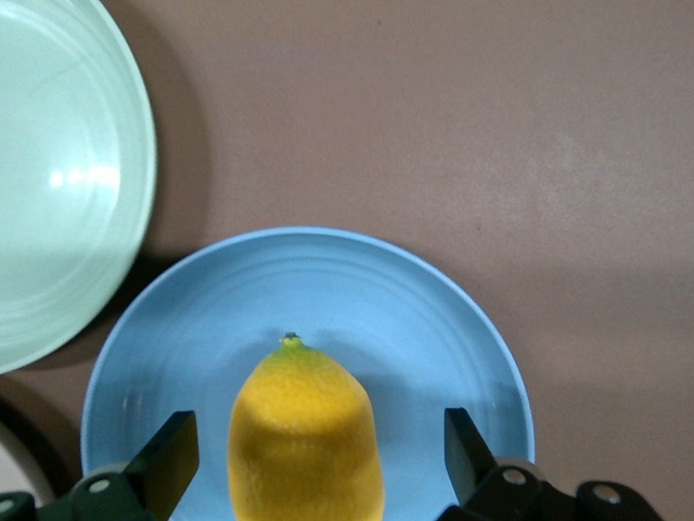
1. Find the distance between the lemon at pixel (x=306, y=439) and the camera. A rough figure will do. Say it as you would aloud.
six inches
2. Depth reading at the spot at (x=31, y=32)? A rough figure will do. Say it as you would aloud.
eight inches
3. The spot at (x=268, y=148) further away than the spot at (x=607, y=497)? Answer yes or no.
yes
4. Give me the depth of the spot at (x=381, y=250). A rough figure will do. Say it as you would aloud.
seven inches
